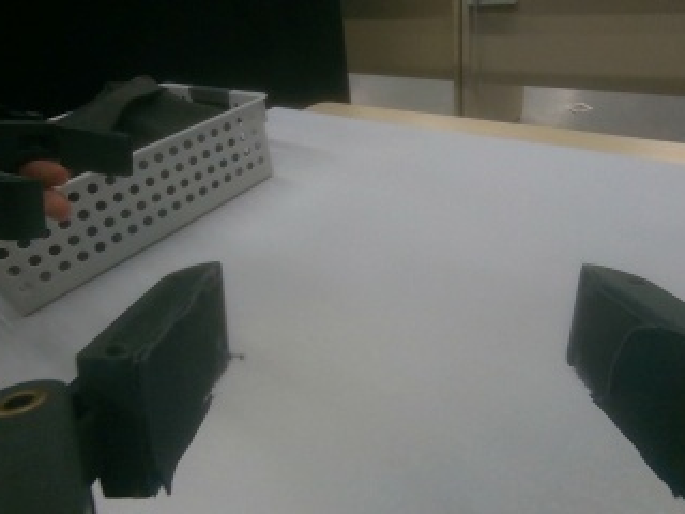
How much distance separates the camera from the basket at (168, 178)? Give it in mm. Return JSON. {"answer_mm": 407}
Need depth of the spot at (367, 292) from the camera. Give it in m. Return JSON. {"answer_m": 0.327}
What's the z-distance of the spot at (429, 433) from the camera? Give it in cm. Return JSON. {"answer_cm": 23.3}
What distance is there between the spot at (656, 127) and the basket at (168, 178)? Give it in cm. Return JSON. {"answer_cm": 133.6}
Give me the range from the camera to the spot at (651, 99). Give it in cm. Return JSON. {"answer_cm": 119.5}
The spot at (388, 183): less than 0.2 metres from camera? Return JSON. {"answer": false}
